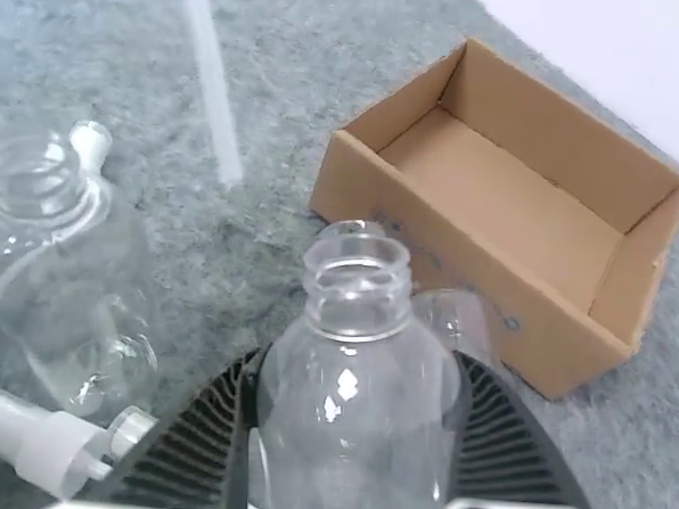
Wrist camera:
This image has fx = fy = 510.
[request] Checking: how far is the point at (455, 197) from my camera right now?
[reply] 29.4 cm
[request] How far away does the point at (10, 435) sit from the point where this was shot?
[reply] 16.5 cm
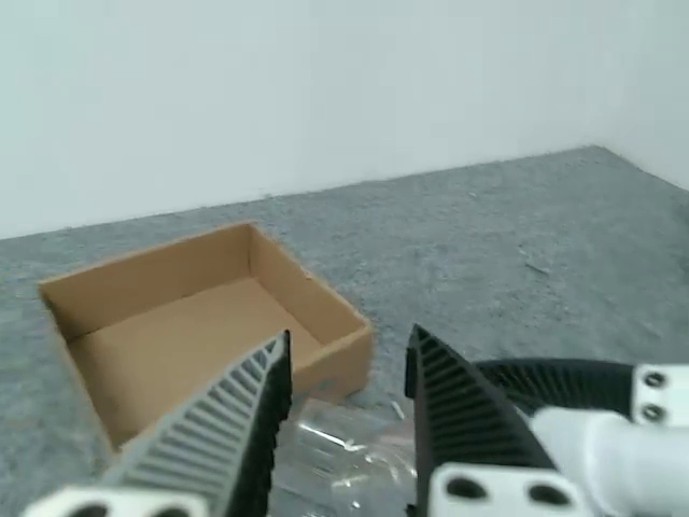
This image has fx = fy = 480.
[request] Checking: how far is the point at (470, 386) from my camera right now?
[reply] 9.7 cm
[request] How far away does the point at (95, 21) sit from the point where this was shot?
[reply] 45.6 cm
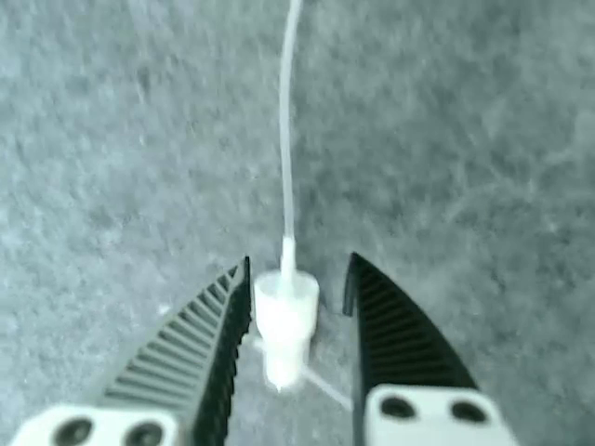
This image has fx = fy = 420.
[request] Checking: how far is the point at (327, 365) from my camera right now?
[reply] 17.0 cm
[request] How far away does the point at (409, 288) sit from the point where this was shot?
[reply] 16.1 cm
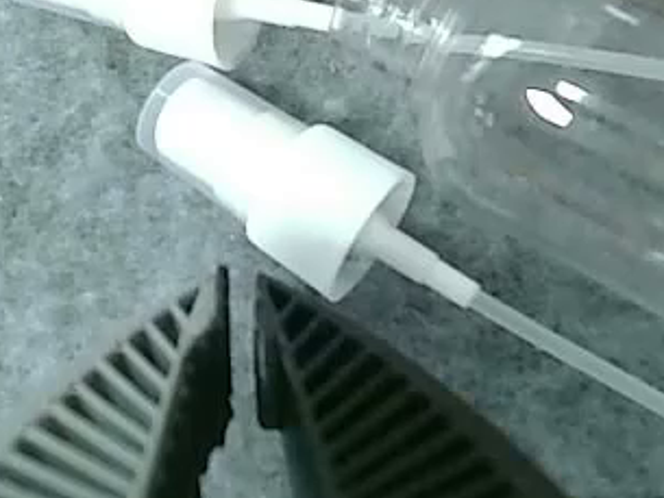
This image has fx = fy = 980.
[request] Checking: how far is the point at (429, 492) from my camera right now?
[reply] 9.6 cm
[request] How far away does the point at (451, 362) sit from the point where this was shot?
[reply] 17.3 cm
